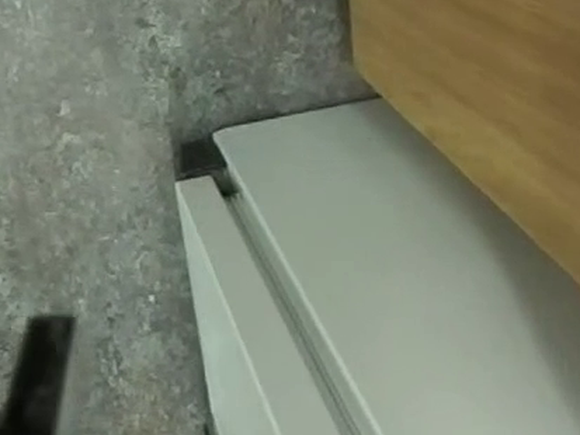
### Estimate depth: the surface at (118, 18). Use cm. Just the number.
106

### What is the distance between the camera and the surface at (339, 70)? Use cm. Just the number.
113

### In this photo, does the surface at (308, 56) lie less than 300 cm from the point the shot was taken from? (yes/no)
Yes

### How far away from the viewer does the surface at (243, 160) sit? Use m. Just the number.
1.00

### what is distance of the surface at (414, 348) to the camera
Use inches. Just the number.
28

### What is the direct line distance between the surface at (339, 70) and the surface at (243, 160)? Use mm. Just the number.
188

